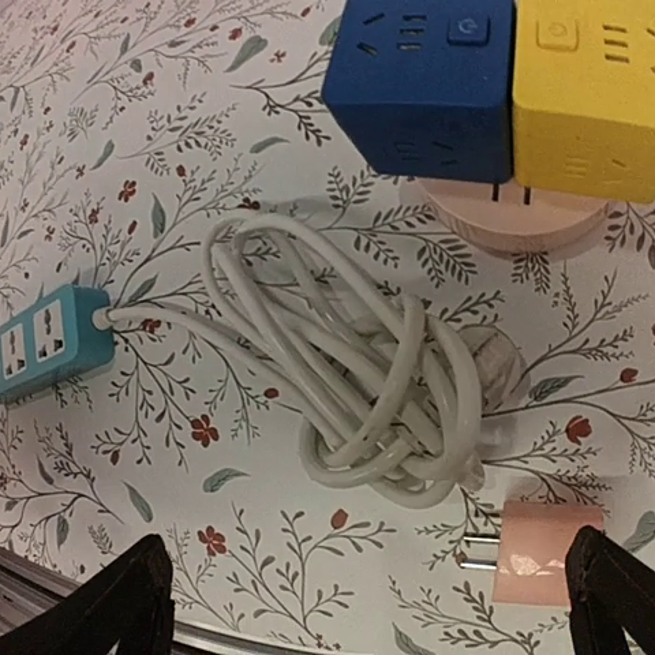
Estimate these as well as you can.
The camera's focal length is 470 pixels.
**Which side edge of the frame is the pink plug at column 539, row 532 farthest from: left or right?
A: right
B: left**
B

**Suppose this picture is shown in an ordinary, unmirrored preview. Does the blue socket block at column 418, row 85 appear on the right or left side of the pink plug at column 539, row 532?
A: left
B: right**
A

